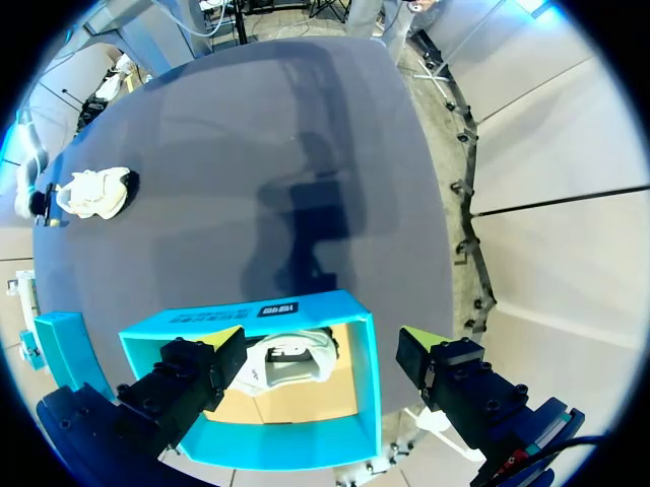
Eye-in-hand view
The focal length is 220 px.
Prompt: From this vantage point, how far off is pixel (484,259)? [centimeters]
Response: About 114.1 centimeters from the camera.

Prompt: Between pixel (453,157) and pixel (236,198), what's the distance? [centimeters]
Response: About 152.1 centimeters, straight-line.

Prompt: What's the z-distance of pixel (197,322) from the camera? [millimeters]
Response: It's 255 millimeters away.

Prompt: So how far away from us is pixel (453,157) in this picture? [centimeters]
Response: That's 124.5 centimeters.

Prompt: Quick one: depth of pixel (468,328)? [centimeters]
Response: Estimated at 123.7 centimeters.

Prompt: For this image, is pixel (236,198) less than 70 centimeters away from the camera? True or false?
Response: true

